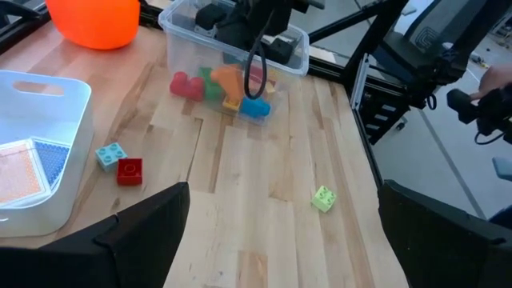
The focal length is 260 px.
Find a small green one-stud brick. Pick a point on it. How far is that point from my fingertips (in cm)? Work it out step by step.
Where the fingertips would meet: at (282, 191), depth ≈ 11.0 cm
Small green one-stud brick: at (324, 198), depth ≈ 43.5 cm
Forward = object depth - fingertip depth = 43.5 - 11.0 = 32.5 cm
Right of the fingertips ≈ 10.1 cm
Down from the fingertips ≈ 6.9 cm
Distance = sqrt(forward^2 + right^2 + down^2) = sqrt(32.5^2 + 10.1^2 + 6.9^2) = 34.7 cm
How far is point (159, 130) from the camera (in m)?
0.445
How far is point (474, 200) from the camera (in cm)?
208.5
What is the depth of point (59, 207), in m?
0.280
